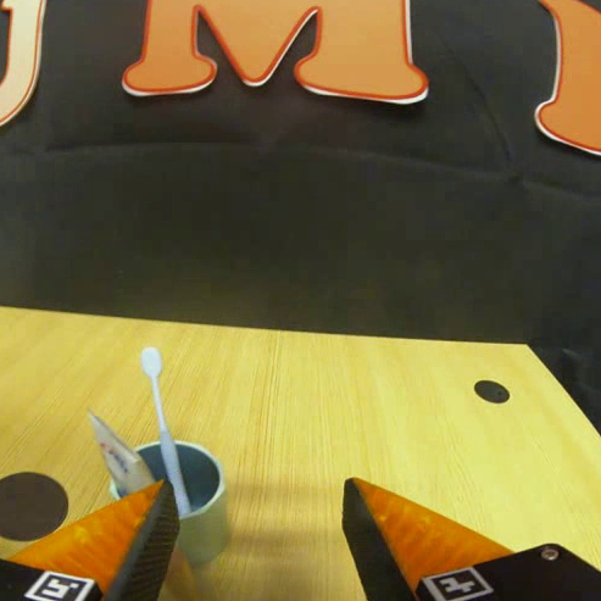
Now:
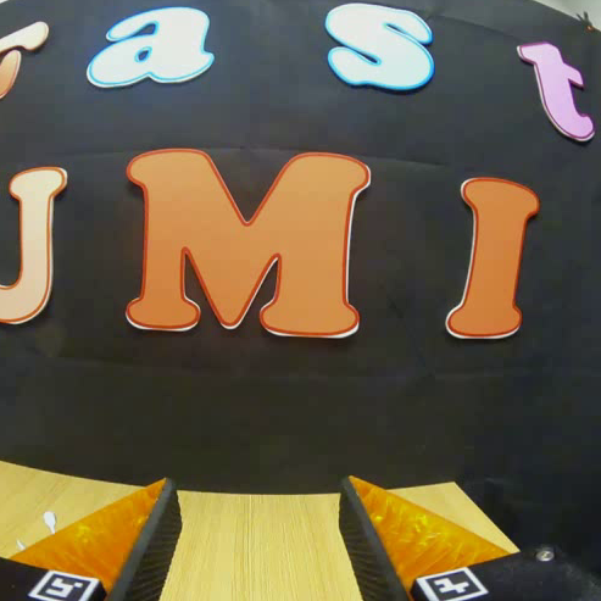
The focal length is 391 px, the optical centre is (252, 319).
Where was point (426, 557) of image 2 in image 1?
on the gripper
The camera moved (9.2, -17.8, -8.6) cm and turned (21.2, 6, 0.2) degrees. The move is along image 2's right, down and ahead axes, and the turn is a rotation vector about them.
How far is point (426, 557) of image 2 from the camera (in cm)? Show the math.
Match in image 1: it moves with the camera, so can't triangulate
Depth by eye ≈ 7.6 cm
